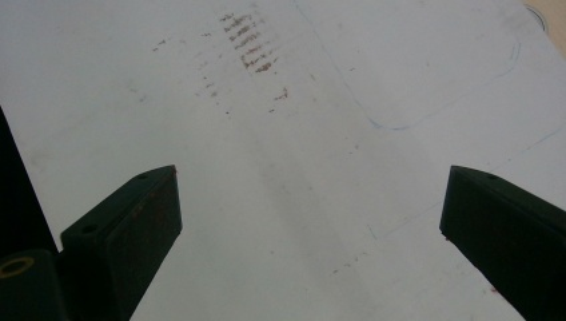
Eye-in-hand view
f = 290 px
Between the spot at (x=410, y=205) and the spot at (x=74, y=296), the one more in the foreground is the spot at (x=74, y=296).
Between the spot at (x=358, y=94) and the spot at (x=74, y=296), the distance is 263mm.
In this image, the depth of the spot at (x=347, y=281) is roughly 248mm.
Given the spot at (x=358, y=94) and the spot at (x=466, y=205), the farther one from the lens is the spot at (x=358, y=94).
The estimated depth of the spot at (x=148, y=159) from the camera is 266mm.
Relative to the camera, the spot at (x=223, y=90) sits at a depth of 277mm.
